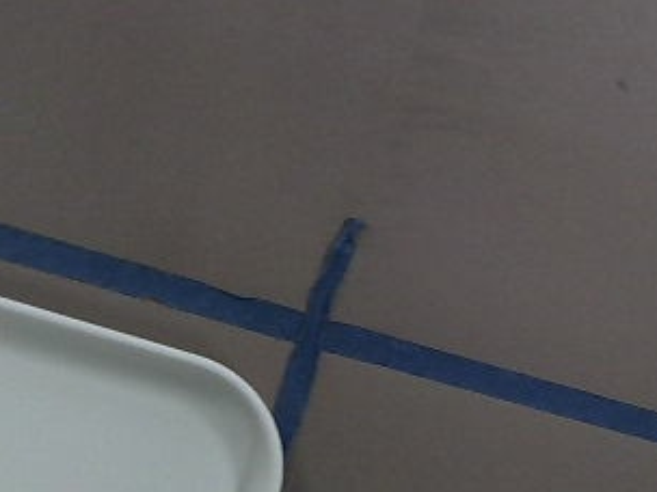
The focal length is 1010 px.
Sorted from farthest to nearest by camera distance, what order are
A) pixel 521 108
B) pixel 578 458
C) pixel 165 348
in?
1. pixel 521 108
2. pixel 578 458
3. pixel 165 348

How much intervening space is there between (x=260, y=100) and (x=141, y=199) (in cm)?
4.9

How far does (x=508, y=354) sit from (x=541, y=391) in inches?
0.65

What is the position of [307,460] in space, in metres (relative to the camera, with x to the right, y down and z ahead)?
(-0.006, 0.067, 0.312)

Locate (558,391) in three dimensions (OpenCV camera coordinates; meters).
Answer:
(0.076, 0.049, 0.327)

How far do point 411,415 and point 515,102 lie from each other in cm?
11.3

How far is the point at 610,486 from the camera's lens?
324 mm

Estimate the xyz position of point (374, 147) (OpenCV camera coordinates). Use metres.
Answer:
(0.015, -0.032, 0.331)

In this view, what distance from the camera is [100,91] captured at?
0.318m

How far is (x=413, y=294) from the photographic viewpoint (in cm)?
32.6

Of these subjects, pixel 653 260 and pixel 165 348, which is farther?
pixel 653 260

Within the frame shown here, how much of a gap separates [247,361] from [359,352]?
35 millimetres

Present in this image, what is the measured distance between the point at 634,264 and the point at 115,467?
181mm

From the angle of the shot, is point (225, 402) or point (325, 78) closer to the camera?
point (225, 402)

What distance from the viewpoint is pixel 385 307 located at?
1.062 ft

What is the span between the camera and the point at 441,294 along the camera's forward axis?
327mm

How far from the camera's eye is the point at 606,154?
35.0cm

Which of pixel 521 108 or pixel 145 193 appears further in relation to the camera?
pixel 521 108

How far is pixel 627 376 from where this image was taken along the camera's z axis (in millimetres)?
329

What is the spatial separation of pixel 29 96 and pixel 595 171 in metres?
0.187

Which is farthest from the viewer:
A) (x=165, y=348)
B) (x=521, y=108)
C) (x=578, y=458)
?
(x=521, y=108)

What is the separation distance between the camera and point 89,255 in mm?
310

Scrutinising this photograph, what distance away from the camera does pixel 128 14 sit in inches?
12.72
